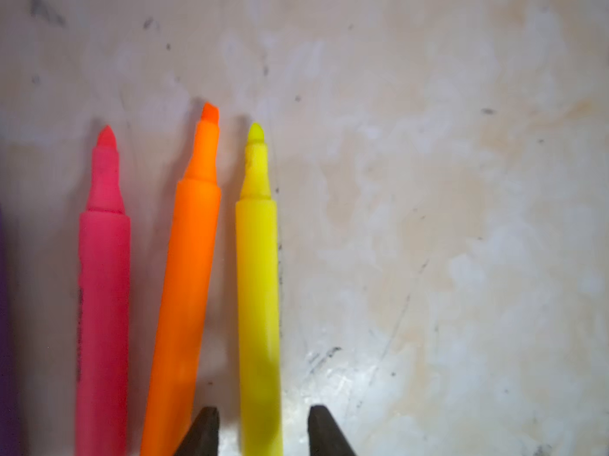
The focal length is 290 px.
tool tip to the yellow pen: 38 millimeters
